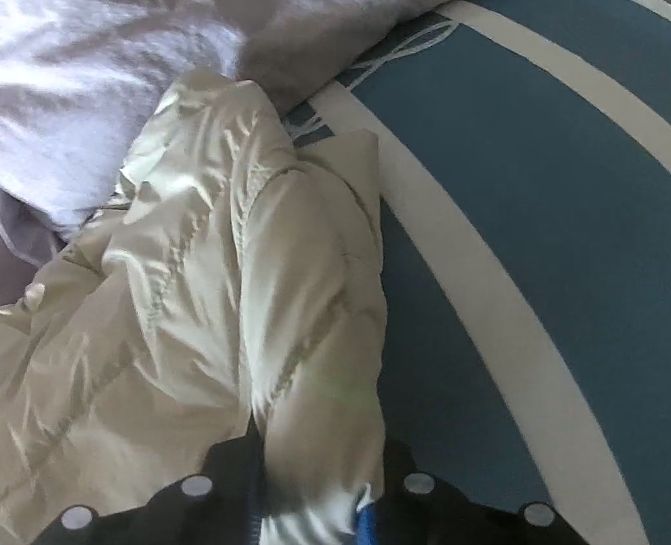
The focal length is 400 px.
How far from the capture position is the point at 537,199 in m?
0.171

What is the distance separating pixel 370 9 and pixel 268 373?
25.3 centimetres

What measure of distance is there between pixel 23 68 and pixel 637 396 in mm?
397

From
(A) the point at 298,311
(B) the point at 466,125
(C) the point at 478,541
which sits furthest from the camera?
(B) the point at 466,125

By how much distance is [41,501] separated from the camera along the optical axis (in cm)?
13.3

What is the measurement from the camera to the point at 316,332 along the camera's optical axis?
10.1 centimetres

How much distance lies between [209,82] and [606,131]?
0.221m

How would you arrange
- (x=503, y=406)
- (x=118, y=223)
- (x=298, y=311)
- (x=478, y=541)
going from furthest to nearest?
(x=118, y=223) > (x=503, y=406) > (x=298, y=311) > (x=478, y=541)

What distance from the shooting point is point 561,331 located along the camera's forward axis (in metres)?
0.143

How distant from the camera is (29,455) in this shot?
0.468 feet

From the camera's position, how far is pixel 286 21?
8.83 inches

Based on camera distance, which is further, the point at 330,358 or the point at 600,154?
the point at 600,154

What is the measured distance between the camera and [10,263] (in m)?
0.301

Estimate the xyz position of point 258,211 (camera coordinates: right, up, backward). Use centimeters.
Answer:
(-2.4, 2.0, -12.4)

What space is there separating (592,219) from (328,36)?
0.654 ft

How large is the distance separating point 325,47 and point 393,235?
5.86 inches

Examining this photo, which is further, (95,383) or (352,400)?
(95,383)

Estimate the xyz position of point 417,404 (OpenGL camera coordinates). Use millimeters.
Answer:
(35, -55, -160)

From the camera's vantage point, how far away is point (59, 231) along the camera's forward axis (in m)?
0.321

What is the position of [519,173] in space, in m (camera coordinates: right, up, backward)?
(0.092, 0.051, -0.180)

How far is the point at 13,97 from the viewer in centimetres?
20.2

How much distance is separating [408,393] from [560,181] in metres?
0.125

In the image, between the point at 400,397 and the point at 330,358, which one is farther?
the point at 400,397
